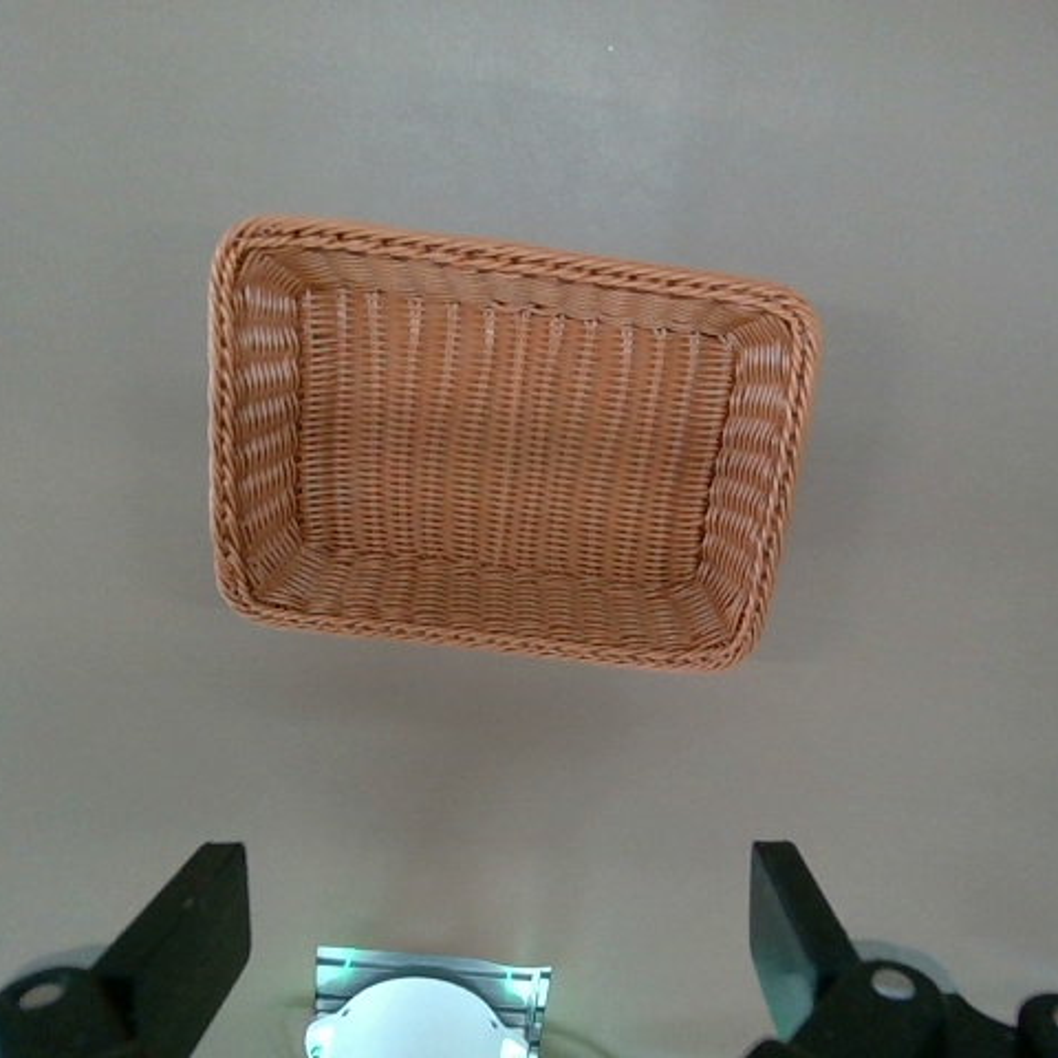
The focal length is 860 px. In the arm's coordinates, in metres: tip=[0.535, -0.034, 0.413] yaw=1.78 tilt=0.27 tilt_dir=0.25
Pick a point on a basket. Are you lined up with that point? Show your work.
Basket: pixel (505, 474)
Going straight down, the gripper lands at: (529, 409)
Gap right in the image ~ -0.017 m
Gap up in the image ~ -0.042 m
Image right, in the arm's axes = (cos(yaw), sin(yaw)) = (cos(1.78), sin(1.78)) = (-0.208, 0.978)
Image up, in the arm's axes = (-sin(yaw), cos(yaw)) = (-0.978, -0.208)
Move = gap right * image right + gap up * image up = -0.017 * (-0.208, 0.978) + (-0.042) * (-0.978, -0.208) = (0.045, -0.008) m
Target = tip + move = (0.535, -0.034) + (0.045, -0.008) = (0.580, -0.042) m
Length of the move = sqrt(0.045**2 + (-0.008)**2) = 0.046 m
Lined up (within 0.02 m)? 0.046 >= 0.02, so no
